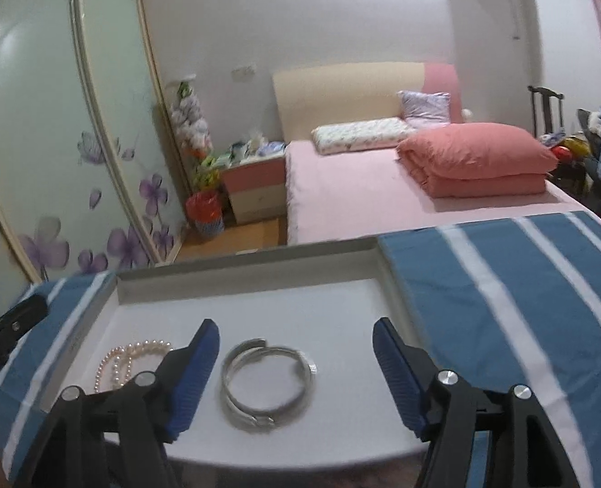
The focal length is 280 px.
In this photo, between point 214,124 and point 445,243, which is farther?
point 214,124

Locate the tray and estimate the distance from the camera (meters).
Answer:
(253, 267), 0.286 meters

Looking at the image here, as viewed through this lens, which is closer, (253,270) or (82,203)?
(253,270)

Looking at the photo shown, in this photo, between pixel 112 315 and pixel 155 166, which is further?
pixel 155 166

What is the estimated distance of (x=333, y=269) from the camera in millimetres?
278

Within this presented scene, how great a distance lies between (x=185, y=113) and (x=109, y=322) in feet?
6.128

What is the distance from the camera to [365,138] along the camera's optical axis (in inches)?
62.56

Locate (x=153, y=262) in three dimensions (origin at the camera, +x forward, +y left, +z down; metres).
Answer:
(1.561, 0.914, 0.106)

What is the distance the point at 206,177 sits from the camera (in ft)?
6.365

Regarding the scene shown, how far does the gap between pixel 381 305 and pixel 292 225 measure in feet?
2.682

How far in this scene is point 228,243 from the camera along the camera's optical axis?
184.2 cm

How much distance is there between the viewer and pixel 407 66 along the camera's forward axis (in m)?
1.687

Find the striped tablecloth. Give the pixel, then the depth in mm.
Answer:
(502, 299), 209 mm

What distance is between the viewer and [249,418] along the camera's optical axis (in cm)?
16.2

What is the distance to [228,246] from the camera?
5.961ft

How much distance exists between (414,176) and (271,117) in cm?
124.2

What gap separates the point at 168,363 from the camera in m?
0.079

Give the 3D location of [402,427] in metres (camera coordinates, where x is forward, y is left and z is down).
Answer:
(0.142, -0.066, 0.117)

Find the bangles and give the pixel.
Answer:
(269, 383)

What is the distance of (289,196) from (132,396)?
124.6 cm
